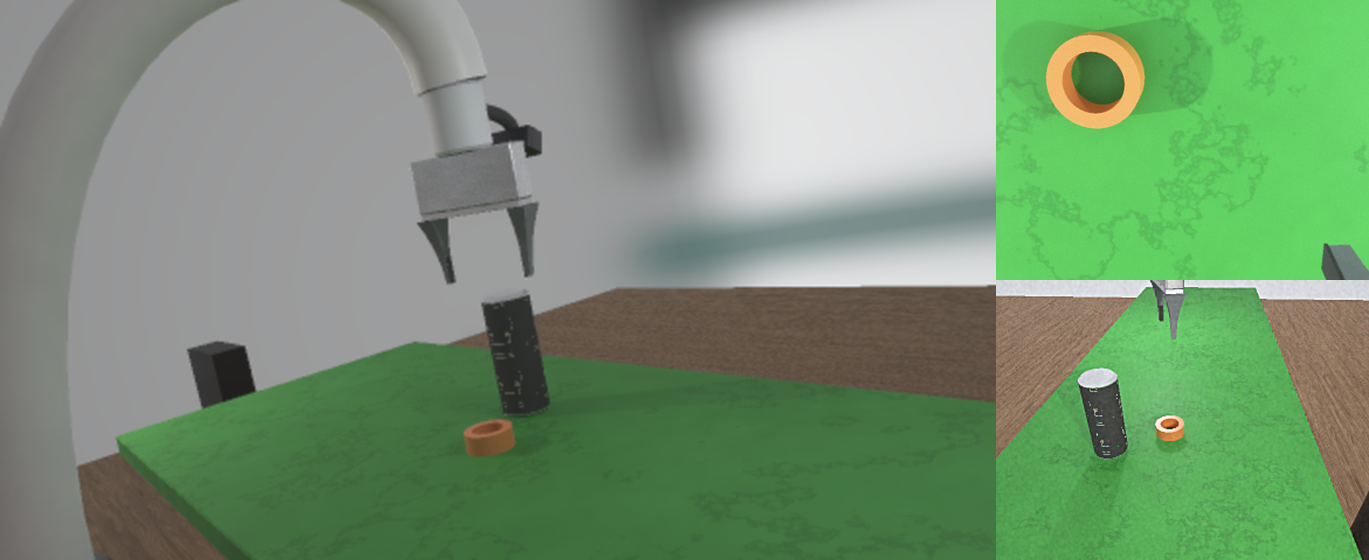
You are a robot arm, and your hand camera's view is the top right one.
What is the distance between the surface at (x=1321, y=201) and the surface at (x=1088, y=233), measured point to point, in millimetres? 143
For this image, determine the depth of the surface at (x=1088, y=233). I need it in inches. 12.0
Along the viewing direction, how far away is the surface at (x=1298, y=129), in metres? 0.280
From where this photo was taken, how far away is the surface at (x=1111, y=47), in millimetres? 251
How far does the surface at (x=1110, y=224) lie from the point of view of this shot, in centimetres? 30.3
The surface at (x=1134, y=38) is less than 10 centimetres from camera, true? no
